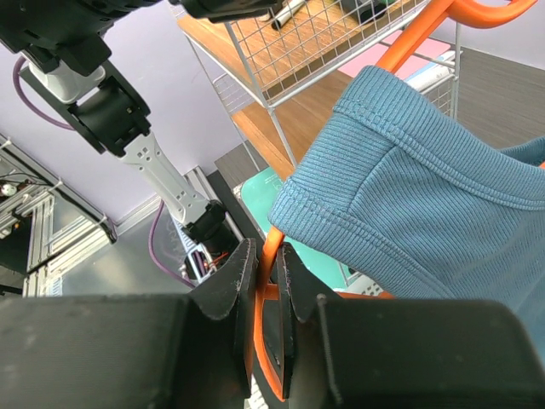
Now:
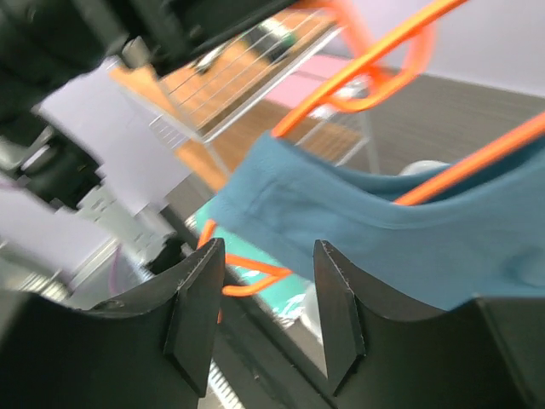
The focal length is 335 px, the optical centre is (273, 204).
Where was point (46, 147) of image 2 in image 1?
[104, 92]
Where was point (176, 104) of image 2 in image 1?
[243, 57]
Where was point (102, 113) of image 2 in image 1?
[166, 67]
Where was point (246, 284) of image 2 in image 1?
hidden
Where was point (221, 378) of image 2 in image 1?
hidden
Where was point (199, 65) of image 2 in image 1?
[275, 15]
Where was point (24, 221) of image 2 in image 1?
[80, 164]
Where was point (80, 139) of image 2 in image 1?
[141, 90]
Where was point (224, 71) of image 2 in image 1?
[303, 25]
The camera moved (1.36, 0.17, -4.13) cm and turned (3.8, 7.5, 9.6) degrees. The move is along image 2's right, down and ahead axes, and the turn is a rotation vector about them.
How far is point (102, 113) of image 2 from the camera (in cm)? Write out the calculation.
Same point in image 1: (166, 67)
Lens distortion: small
Corrected for the turn = (166, 67) rotated by (-3.8, -7.5, -9.6) degrees = (98, 109)
Shift in x = 98 - 102 = -4 px, too small to triangulate
Estimated depth ≈ 79.0 cm
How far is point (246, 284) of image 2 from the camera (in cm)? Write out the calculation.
Same point in image 1: hidden, so can't triangulate
Estimated depth ≈ 63.9 cm
